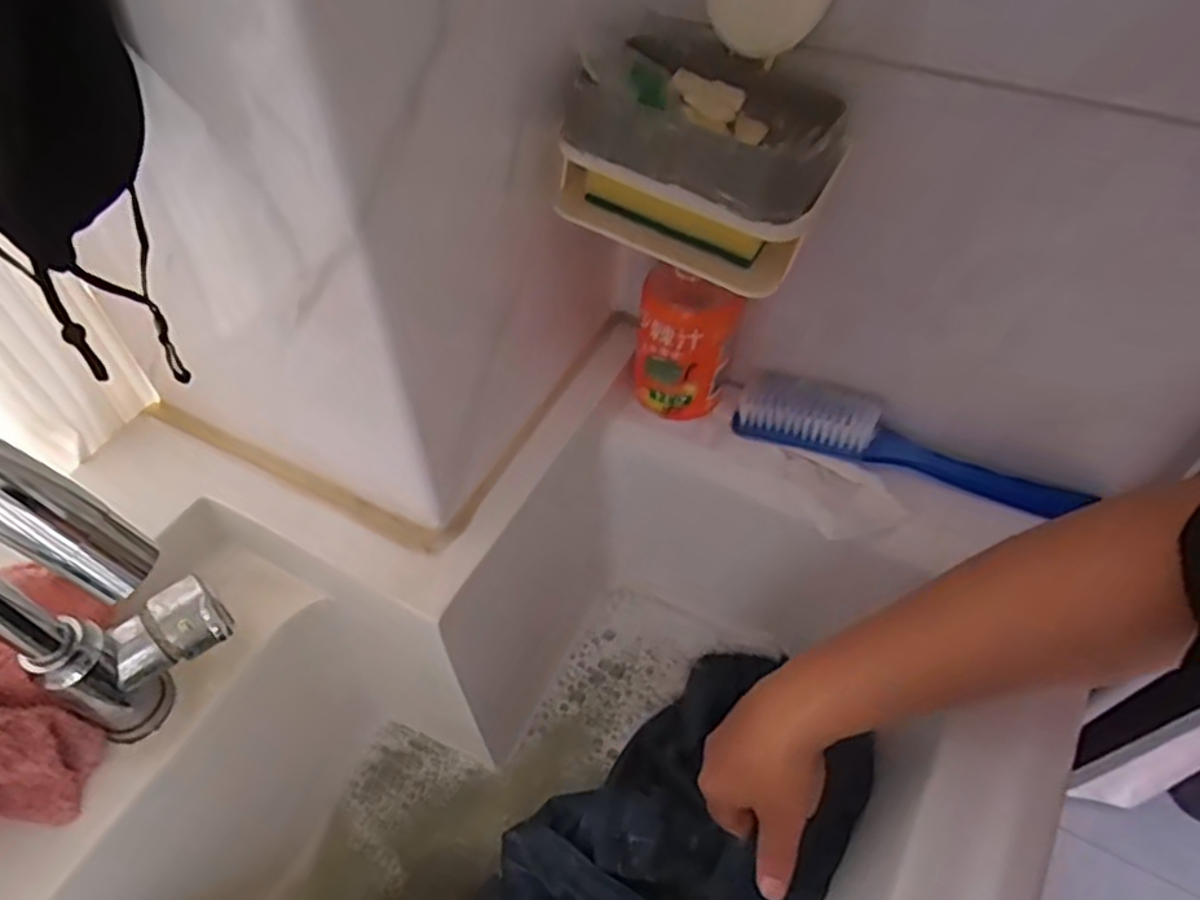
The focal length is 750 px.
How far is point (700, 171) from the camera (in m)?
0.34
